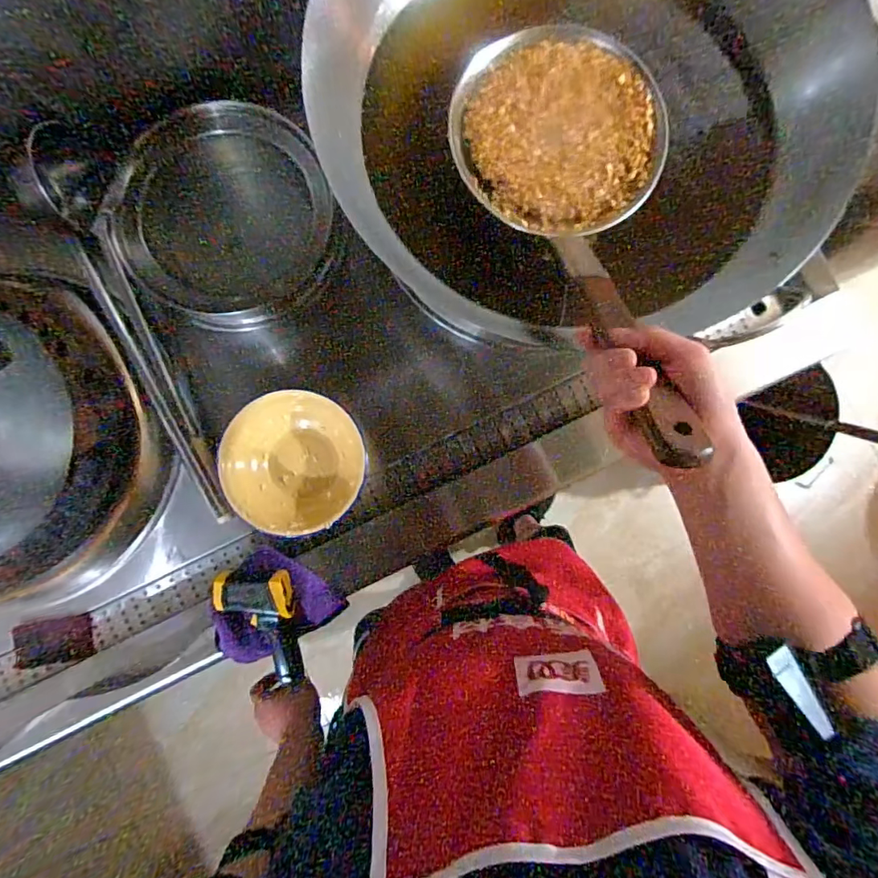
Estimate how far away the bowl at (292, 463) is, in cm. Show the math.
Endpoints: (216, 463), (367, 463)
Real size ≈ 20.8 cm
Apparent size = 367 − 216 = 151 px
Focal length ≈ 500 px
Depth = focal length × real size / apparent size = 500 × 20.8 / 151 = 68.9 cm
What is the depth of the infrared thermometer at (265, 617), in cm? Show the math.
Endpoints: (251, 577), (267, 692)
Real size ≈ 14.6 cm
Apparent size = √((267 − 251)² + (692 − 577)²) = 116 px
Depth = focal length × real size / apparent size = 500 × 14.6 / 116 = 62.9 cm
